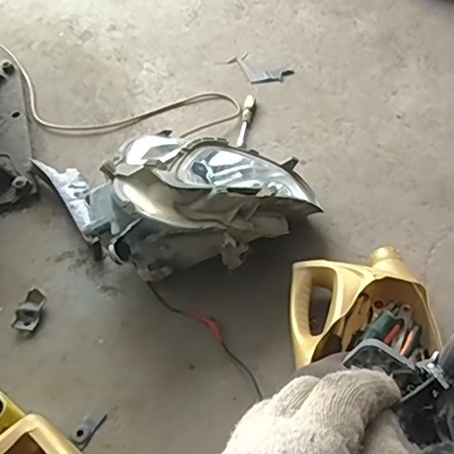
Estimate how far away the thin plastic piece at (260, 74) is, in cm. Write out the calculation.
Edges: (216, 62), (294, 72)
Actual size ≈ 19.1 cm
Size in pixels = sqrt((294 - 216)^2 + (72 - 62)^2) = 79 px
Focal length ≈ 550 px
Distance from the camera = focal length * actual size / size in pixels = 550 * 19.1 / 79 = 133.0 cm
